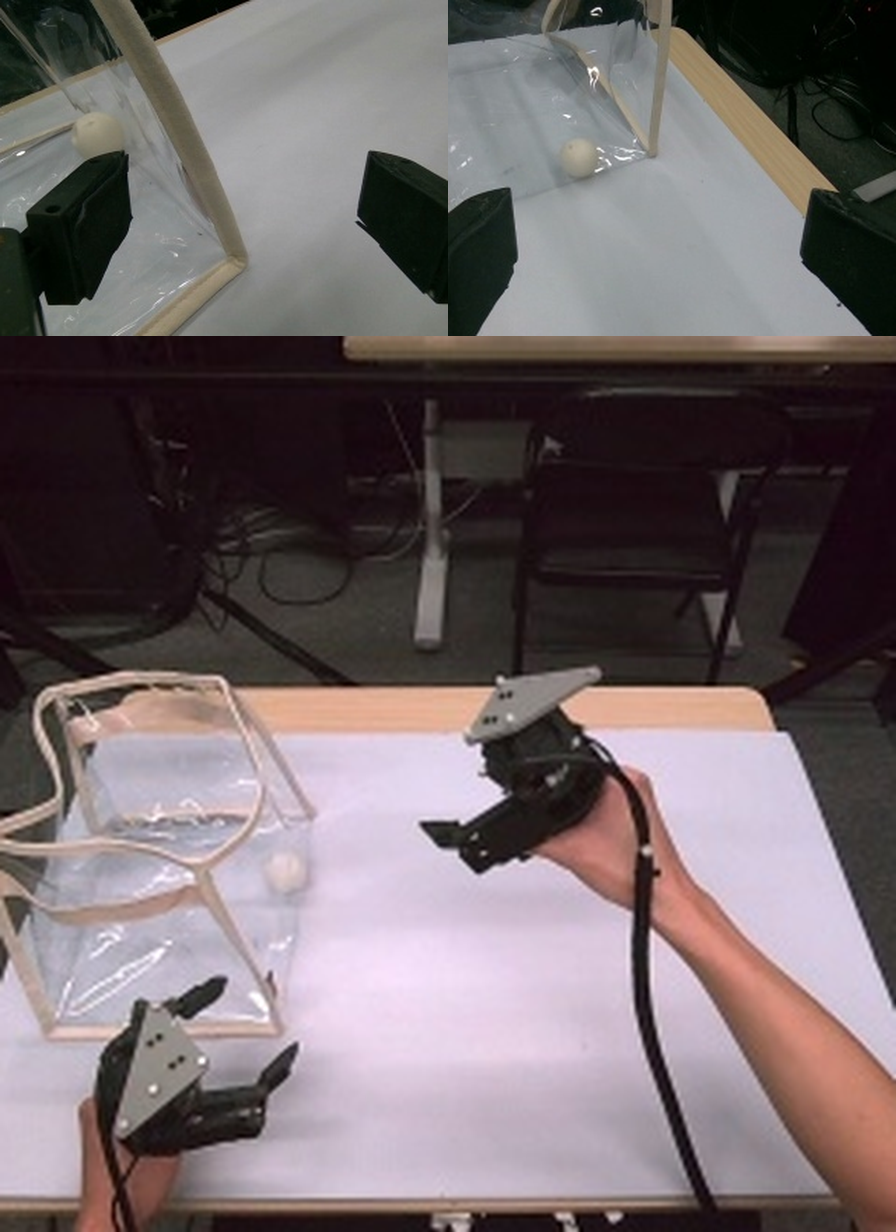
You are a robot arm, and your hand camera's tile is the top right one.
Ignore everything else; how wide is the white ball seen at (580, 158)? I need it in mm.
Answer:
37
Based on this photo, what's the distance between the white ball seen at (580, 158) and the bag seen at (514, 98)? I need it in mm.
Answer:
140
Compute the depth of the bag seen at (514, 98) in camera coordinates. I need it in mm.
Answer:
405
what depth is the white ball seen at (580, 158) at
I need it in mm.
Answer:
333
